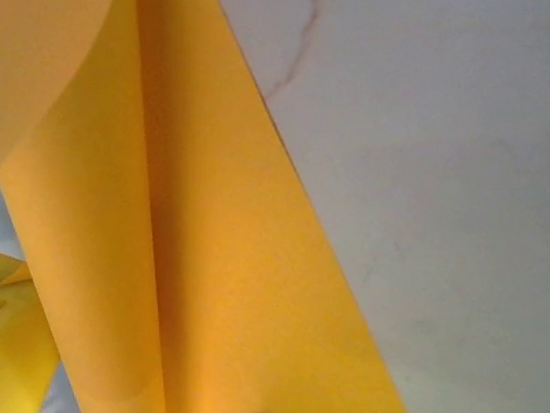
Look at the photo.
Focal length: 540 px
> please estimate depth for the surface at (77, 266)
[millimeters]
81
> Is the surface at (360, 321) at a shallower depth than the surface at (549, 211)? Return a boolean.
false
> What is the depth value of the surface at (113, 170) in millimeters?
74
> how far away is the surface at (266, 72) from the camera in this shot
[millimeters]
60
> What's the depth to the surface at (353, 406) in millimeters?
72
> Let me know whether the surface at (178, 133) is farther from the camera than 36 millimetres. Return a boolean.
true
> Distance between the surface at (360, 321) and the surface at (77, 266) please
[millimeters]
44
